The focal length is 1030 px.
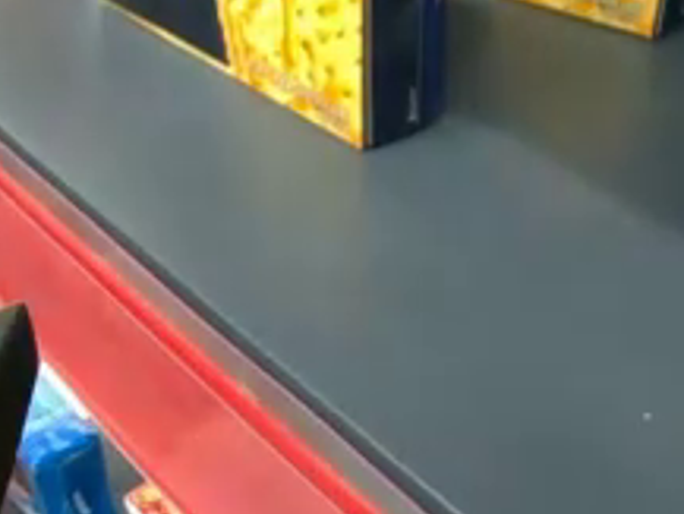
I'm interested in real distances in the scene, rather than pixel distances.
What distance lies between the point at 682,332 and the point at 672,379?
1.9cm

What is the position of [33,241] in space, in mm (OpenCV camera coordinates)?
(-94, -4, 323)

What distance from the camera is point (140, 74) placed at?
38.1 cm

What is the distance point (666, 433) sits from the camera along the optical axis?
240 millimetres

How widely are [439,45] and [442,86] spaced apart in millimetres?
16

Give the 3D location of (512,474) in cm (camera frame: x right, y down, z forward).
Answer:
(3.9, 4.9, 23.1)

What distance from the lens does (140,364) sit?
28.9 centimetres

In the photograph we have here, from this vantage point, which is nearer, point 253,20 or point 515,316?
point 515,316

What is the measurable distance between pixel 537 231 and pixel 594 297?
0.106 ft

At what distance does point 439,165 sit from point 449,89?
1.85 inches

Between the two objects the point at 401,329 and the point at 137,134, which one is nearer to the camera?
the point at 401,329

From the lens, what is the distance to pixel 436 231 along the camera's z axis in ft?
0.999

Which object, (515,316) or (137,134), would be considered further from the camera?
(137,134)

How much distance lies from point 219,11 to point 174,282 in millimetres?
118

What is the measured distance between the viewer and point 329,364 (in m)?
0.262

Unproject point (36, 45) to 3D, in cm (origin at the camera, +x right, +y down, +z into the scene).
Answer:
(-11.3, -7.8, 39.9)

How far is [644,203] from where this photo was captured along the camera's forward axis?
313 mm

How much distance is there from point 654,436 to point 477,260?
77mm

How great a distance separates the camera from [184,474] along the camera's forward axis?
0.925ft

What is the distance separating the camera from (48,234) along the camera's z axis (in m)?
0.314

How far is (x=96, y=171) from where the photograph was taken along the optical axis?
33.1 cm
